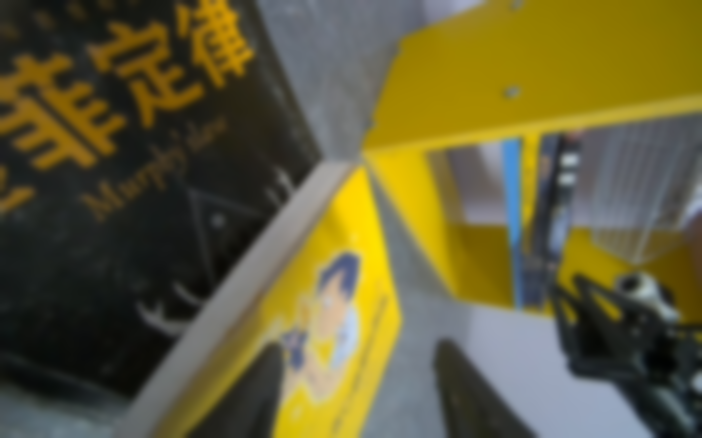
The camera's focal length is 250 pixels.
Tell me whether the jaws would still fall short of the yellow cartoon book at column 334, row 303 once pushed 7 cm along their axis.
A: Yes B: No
B
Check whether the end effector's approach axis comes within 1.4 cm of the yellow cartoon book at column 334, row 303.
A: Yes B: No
B
